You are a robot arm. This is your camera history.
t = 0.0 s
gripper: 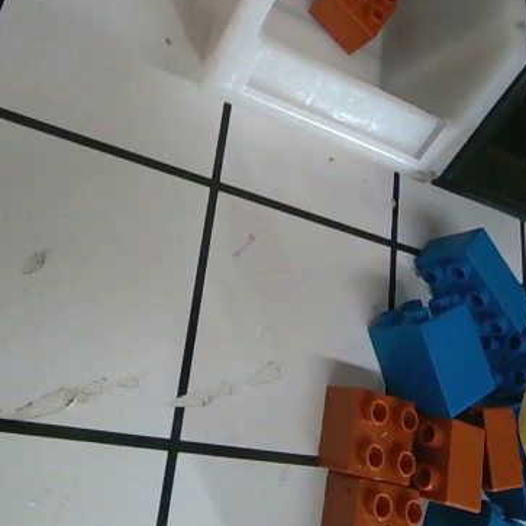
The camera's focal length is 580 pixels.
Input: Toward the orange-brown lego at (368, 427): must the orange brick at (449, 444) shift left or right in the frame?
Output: left
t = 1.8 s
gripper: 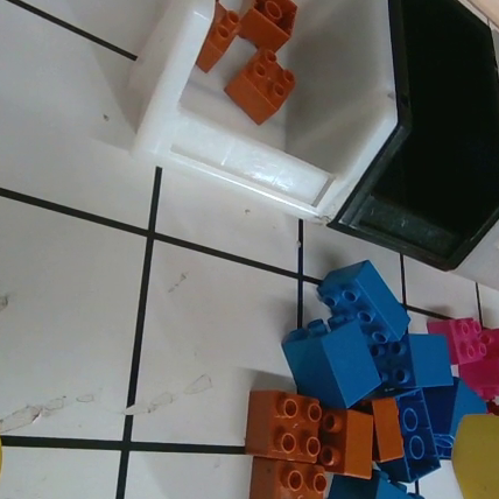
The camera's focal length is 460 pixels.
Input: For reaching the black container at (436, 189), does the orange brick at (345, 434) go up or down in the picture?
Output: up
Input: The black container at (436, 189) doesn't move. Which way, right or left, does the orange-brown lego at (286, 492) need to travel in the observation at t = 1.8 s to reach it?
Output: right
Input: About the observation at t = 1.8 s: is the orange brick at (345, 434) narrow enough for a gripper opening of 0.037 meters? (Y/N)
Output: Y
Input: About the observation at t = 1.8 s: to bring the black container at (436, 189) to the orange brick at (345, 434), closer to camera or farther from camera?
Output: closer
